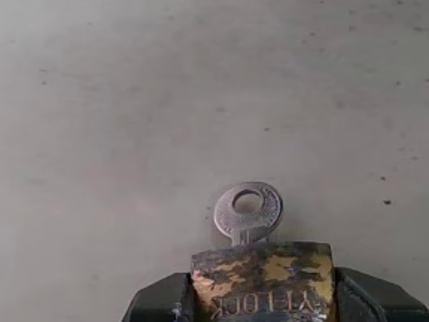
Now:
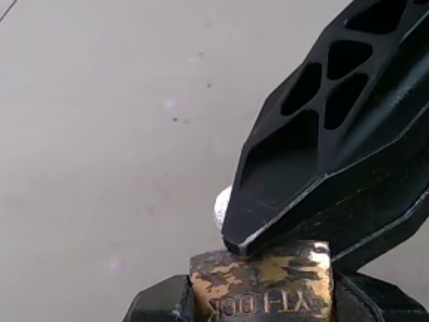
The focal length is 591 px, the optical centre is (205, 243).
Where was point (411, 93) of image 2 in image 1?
moved
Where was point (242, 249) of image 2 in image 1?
moved
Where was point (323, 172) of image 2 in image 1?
moved
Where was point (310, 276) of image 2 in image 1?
moved
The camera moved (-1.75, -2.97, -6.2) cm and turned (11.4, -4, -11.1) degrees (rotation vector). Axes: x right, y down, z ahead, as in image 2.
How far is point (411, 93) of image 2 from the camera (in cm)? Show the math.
In image 1: it moved, so can't triangulate
Depth ≈ 9.2 cm
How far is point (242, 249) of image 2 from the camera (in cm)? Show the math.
In image 1: it moved, so can't triangulate
Depth ≈ 9.5 cm
